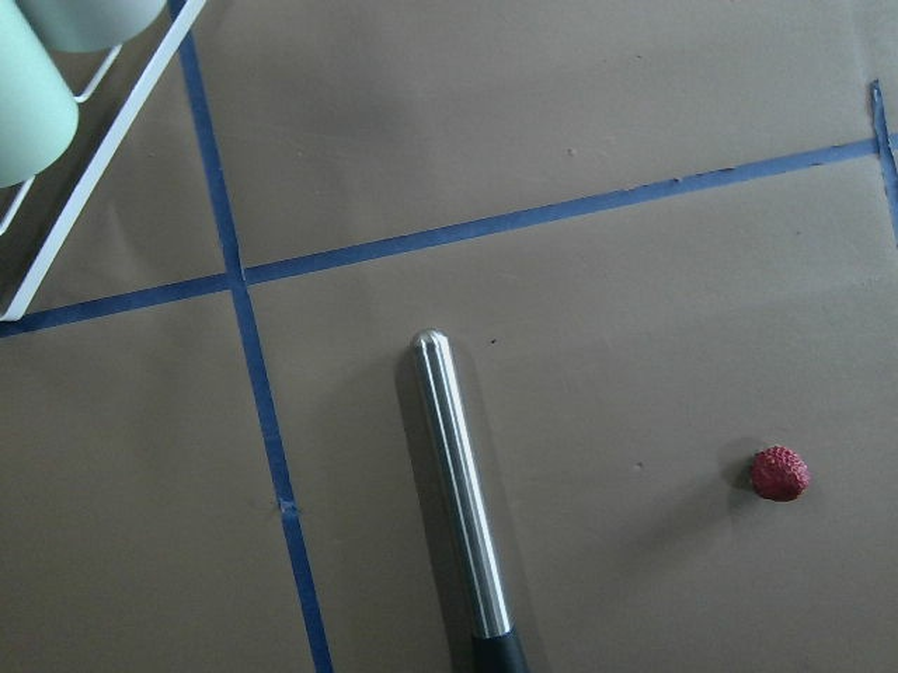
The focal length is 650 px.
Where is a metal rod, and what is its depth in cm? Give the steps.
Location: (438, 379)
Opposite edges: (426, 330), (494, 636)
Span in the image = sqrt((494 - 426)**2 + (636 - 330)**2) = 313 px
True span ~ 17.4 cm
Distance = focal length * true span / span in the image = 650 * 17.4 / 313 = 36.1 cm
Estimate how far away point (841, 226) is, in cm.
40.0
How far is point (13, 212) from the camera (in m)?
0.354
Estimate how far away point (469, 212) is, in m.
0.381
